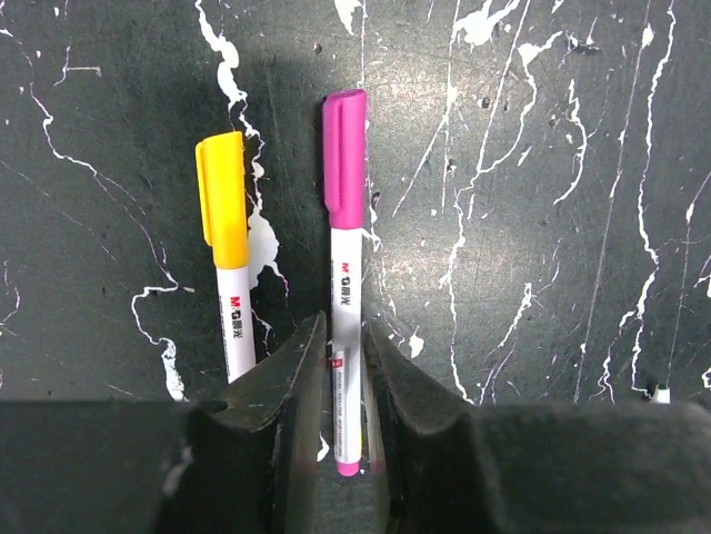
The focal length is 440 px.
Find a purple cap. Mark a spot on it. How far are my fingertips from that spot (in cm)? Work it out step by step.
Where the fingertips would meet: pixel (342, 325), depth ≈ 14.9 cm
Purple cap: pixel (344, 108), depth ≈ 11.8 cm
Ahead = object depth − fingertip depth = 11.8 − 14.9 = -3.1 cm
Right of the fingertips ≈ 0.1 cm
Down from the fingertips ≈ -6.3 cm
Total distance = √(ahead² + right² + down²) = √((-3.1)² + 0.1² + (-6.3)²) = 7.0 cm
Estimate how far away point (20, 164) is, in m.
0.132
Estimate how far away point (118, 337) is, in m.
0.153
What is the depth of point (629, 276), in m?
0.165
